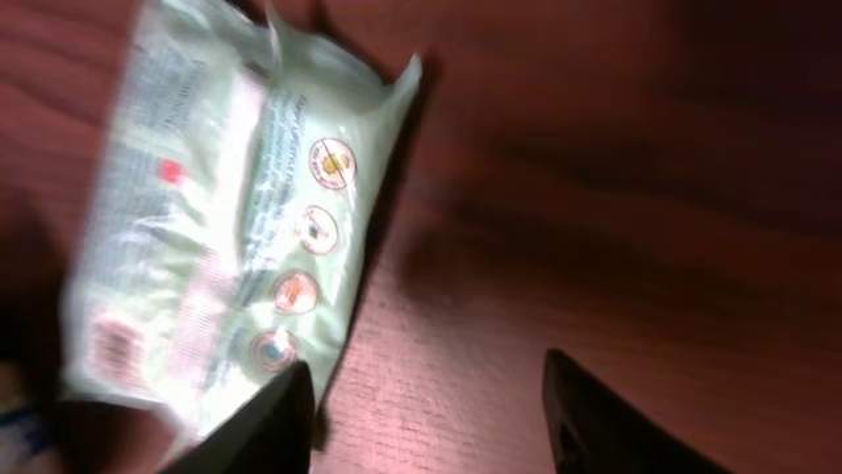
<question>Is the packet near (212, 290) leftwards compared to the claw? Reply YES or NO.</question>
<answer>YES</answer>
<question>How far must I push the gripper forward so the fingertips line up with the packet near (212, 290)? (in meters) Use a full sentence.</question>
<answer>The forward offset of the packet near (212, 290) from the gripper's fingertips along the gripper's pointing direction is 0.03 m.</answer>
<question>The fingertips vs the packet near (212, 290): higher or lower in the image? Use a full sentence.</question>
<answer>In the image, the fingertips appear lower than the packet near (212, 290).</answer>
